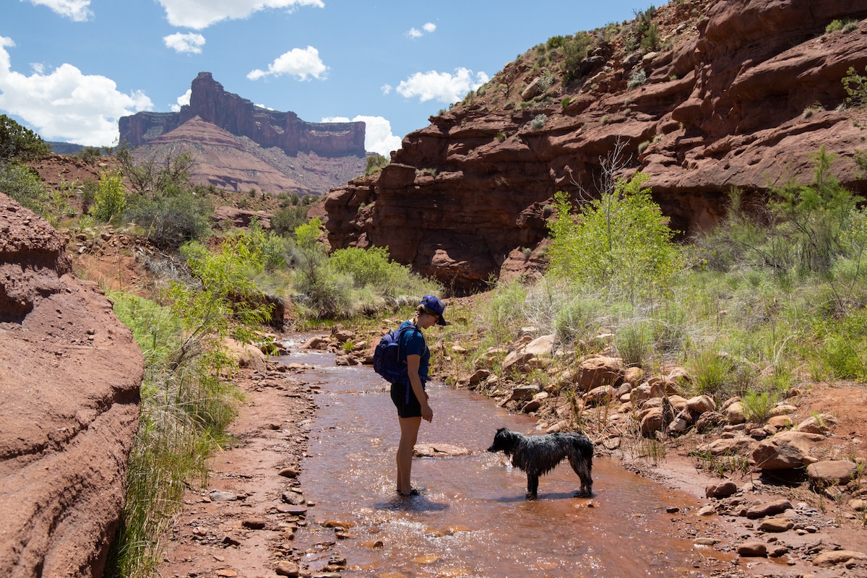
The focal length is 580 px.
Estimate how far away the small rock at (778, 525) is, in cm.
422.3
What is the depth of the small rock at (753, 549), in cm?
392.0
